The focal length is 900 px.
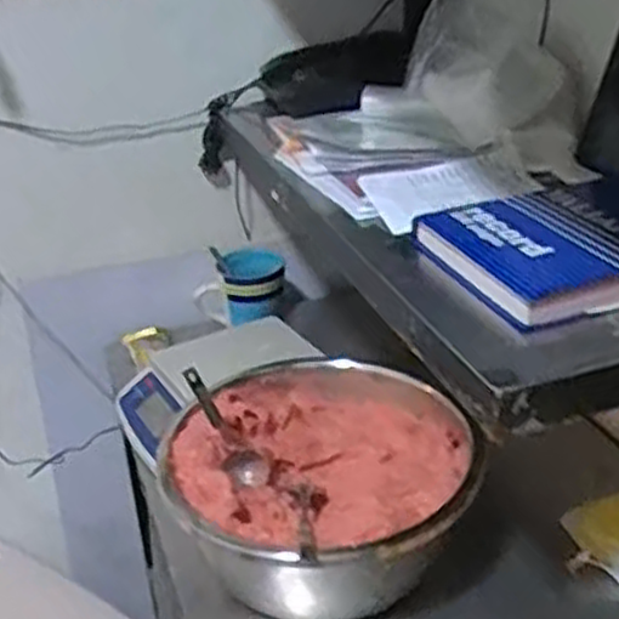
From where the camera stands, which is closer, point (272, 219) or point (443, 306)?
point (443, 306)

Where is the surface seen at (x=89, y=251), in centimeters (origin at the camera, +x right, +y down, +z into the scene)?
(-32.2, -8.5, 132.6)

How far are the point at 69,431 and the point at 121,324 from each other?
7.62 inches

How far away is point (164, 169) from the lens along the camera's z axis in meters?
1.239

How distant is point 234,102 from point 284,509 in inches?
22.91

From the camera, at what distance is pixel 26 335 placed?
3.912ft

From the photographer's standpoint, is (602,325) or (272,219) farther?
(272,219)

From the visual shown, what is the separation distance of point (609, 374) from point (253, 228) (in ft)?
2.506

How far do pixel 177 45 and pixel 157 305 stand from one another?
0.440m

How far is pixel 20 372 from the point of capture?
1228 mm

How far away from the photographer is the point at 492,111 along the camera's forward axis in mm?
920

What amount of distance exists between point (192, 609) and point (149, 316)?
0.458 m

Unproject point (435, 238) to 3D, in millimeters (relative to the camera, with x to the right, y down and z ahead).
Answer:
(103, -58, 730)

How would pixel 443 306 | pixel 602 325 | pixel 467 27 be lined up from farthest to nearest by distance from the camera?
pixel 467 27 → pixel 443 306 → pixel 602 325

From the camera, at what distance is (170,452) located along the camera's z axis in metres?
0.821

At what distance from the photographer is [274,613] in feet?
2.529

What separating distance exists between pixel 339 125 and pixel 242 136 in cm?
20.6

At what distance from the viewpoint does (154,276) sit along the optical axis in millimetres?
1202

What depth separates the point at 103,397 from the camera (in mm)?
1254

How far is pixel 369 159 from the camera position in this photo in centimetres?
90.2

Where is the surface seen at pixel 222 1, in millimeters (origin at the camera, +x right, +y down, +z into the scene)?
(-132, -468, 1364)

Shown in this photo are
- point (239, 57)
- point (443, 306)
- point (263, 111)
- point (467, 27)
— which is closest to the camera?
point (443, 306)

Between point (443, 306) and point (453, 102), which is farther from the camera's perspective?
point (453, 102)
